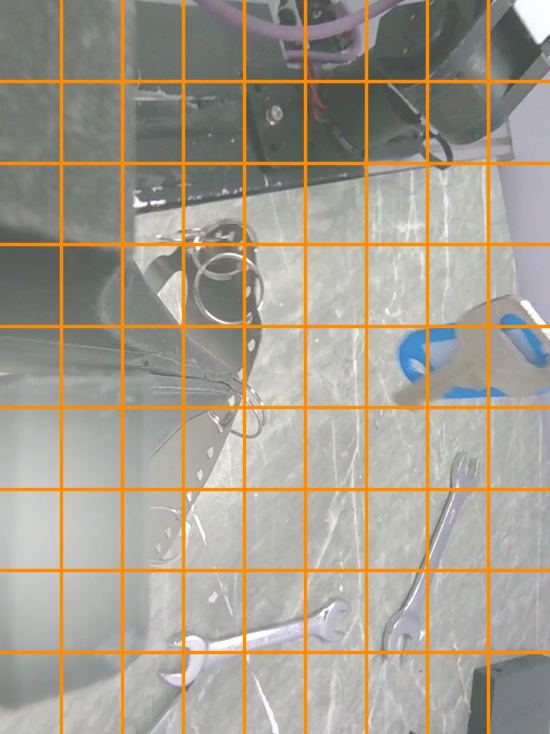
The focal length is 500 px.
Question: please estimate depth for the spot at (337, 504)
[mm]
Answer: about 410 mm

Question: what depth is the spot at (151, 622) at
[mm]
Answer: about 304 mm

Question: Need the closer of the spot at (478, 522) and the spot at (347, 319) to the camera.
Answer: the spot at (347, 319)

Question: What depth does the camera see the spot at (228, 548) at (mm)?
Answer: about 342 mm

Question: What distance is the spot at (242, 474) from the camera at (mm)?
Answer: about 353 mm

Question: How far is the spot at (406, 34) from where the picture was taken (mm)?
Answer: about 326 mm

